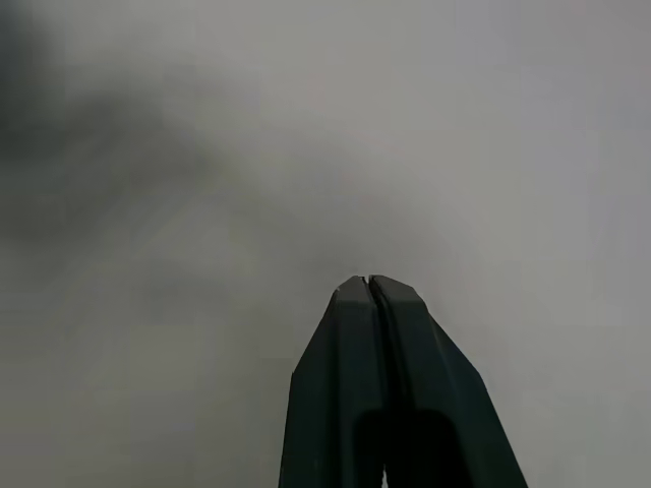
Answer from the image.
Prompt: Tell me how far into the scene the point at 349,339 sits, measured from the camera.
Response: Close to 0.07 m.

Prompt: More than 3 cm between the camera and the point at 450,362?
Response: Yes

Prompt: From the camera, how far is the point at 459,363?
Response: Around 0.07 m.

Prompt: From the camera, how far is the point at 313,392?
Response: Roughly 0.06 m.

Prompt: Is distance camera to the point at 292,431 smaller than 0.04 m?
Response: No

